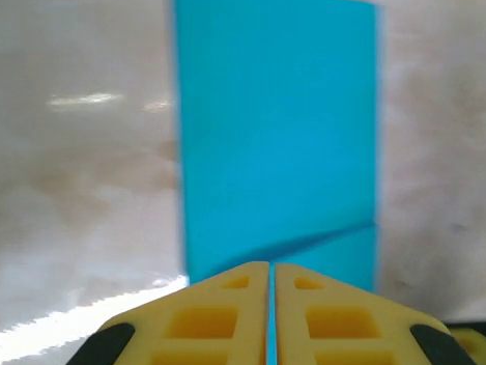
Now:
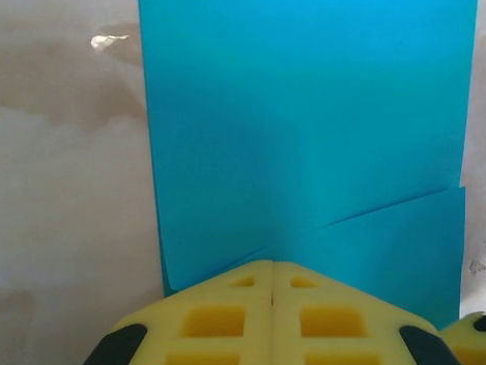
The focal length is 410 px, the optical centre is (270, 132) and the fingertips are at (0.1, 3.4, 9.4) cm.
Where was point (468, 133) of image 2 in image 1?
[384, 186]
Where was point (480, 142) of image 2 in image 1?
[393, 194]
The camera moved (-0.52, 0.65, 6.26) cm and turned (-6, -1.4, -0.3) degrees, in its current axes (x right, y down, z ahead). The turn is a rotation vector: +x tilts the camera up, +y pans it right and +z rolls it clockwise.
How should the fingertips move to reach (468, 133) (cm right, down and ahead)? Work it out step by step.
In image 1: (384, 186)
Lens distortion: small
Corrected for the turn = (384, 186) rotated by (6, 1.4, 0.3) degrees = (394, 144)
Shift in x = 394 - 468 = -74 px
Pixels from centre = 394 - 270 = 124 px
Depth = (focal length * move right - pixels from centre * move ahead) / shift = (410 * (-0.52) - 124 * 6.26) / (-74) = (-213.2 - 776.24) / (-74) = -989.44 / (-74) = 13.4 cm
Right of the camera = (x - centre x) * depth / focal length = (468 - 270) * 13.4 / 410 = 6.5 cm
Down from the camera = (y - centre y) * depth / focal length = (133 - 132) * 13.4 / 410 = 0.0 cm
Offset = (right, down, depth) - fingertips = (6.5, 0.0, 13.4) - (0.1, 3.4, 9.4) = (6.4, -3.4, 4.0) cm
Between the fingers? no
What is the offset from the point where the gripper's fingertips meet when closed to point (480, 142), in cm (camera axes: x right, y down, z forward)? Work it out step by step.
In image 1: (393, 194)
Lens distortion: small
Corrected for the turn = (393, 194) rotated by (6, 1.4, 0.3) degrees = (402, 152)
Shift in x = 402 - 480 = -78 px
Pixels from centre = 402 - 270 = 132 px
Depth = (focal length * move right - pixels from centre * move ahead) / shift = (410 * (-0.52) - 132 * 6.26) / (-78) = (-213.2 - 826.32) / (-78) = -1039.52 / (-78) = 13.3 cm
Right of the camera = (x - centre x) * depth / focal length = (480 - 270) * 13.3 / 410 = 6.8 cm
Down from the camera = (y - centre y) * depth / focal length = (142 - 132) * 13.3 / 410 = 0.3 cm
Offset = (right, down, depth) - fingertips = (6.8, 0.3, 13.3) - (0.1, 3.4, 9.4) = (6.7, -3.1, 3.9) cm
Between the fingers? no
